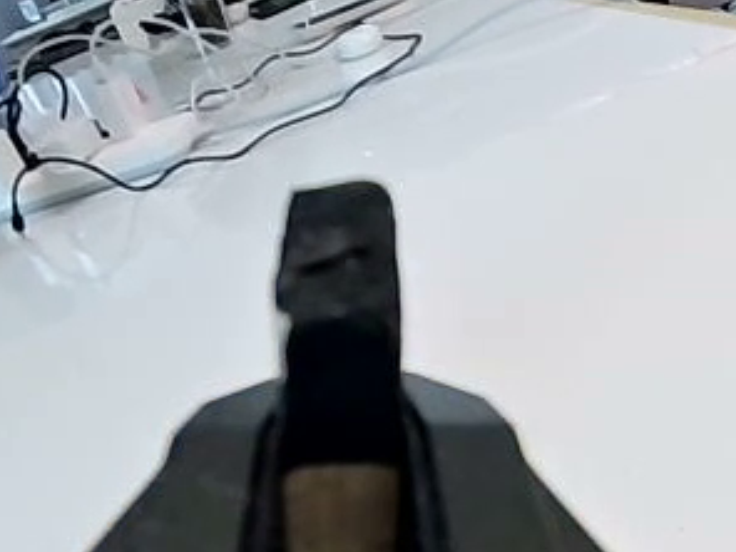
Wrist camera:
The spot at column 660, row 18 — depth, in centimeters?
63.0 cm
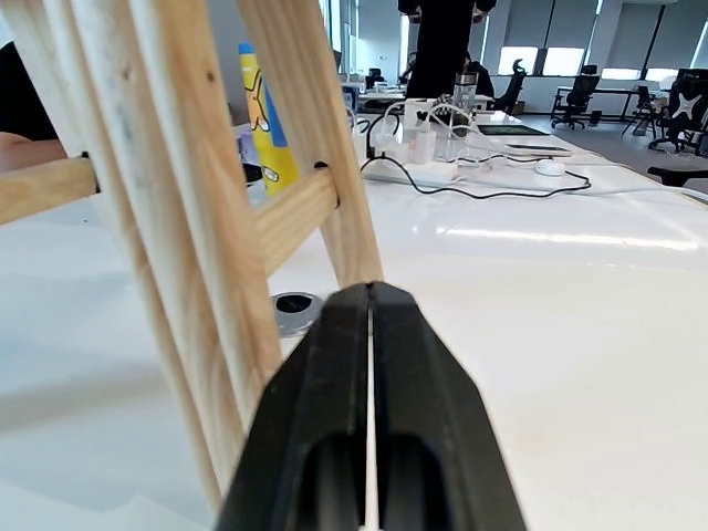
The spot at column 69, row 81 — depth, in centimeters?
8.5 cm
